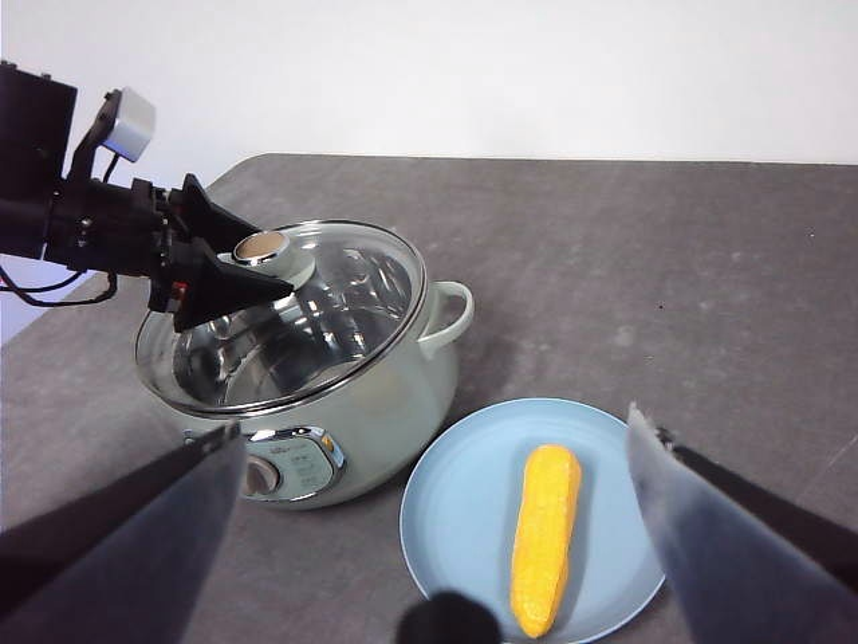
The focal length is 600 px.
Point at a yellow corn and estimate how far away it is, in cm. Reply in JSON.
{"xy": [553, 470], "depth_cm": 43.5}
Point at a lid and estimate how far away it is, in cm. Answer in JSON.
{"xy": [258, 358], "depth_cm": 56.0}
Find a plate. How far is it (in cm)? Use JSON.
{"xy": [463, 490], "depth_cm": 48.0}
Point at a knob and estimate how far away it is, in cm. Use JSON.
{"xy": [260, 475], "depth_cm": 42.1}
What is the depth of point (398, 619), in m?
0.421
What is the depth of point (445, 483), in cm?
48.3
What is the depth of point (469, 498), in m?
0.473
